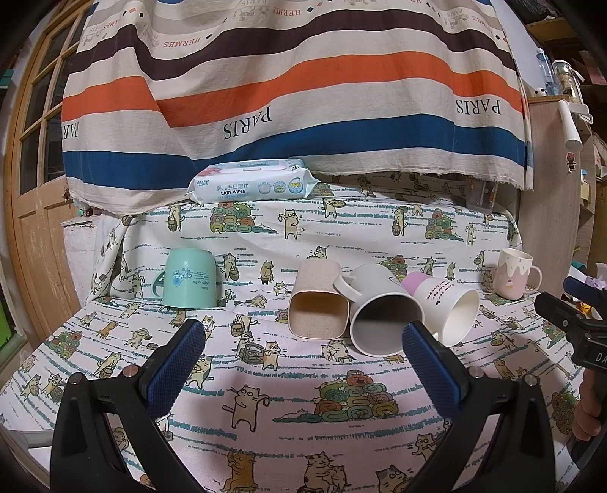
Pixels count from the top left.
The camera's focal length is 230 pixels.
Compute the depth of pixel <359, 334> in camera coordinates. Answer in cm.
26.2

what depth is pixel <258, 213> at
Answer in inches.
14.8

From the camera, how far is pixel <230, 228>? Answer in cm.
37.1

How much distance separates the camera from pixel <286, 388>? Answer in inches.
7.8

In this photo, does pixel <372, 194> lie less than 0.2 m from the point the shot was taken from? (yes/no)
no

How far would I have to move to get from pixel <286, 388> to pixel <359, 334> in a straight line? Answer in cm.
11.0

